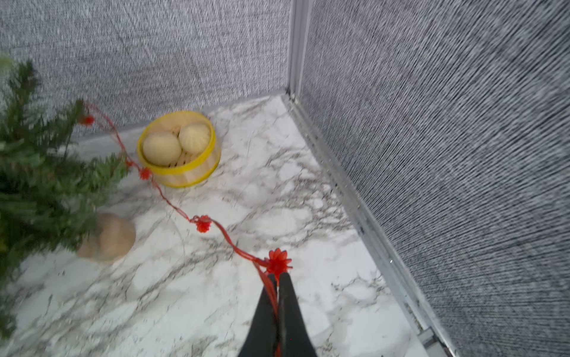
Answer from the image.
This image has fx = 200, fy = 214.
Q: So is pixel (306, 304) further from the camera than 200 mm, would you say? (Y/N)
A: Y
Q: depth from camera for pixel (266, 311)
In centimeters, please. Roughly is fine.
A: About 7 cm
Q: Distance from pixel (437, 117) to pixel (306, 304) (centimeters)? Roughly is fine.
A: About 34 cm
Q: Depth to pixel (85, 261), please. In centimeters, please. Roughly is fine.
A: About 36 cm
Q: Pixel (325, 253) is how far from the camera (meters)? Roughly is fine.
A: About 0.39 m
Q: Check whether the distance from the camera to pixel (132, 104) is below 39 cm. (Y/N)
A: N
